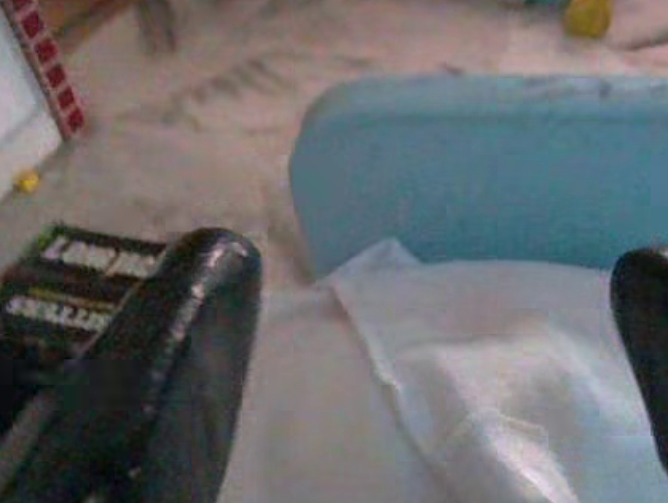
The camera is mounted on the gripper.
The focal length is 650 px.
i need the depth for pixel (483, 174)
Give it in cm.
26.0cm
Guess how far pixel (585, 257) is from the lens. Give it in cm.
27.2cm
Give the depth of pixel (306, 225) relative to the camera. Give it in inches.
11.5in
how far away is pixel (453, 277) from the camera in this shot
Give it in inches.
10.2in
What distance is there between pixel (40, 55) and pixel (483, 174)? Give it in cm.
113.7cm
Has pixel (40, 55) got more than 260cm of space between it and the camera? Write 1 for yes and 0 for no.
0
